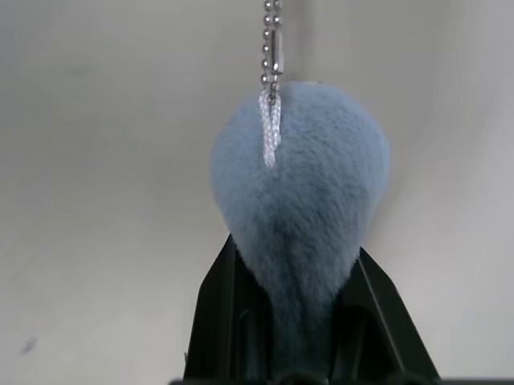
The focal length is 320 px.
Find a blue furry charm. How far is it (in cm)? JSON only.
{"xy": [300, 158], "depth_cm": 6.3}
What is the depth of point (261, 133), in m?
0.065
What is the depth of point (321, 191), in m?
0.062
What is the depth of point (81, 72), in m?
0.099
